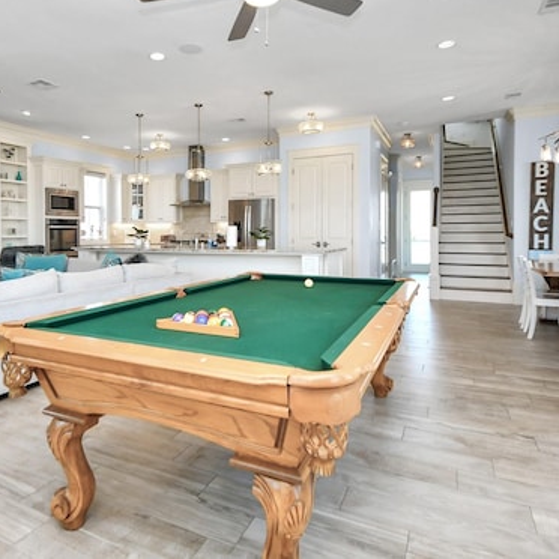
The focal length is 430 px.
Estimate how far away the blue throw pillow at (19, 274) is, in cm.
392.4
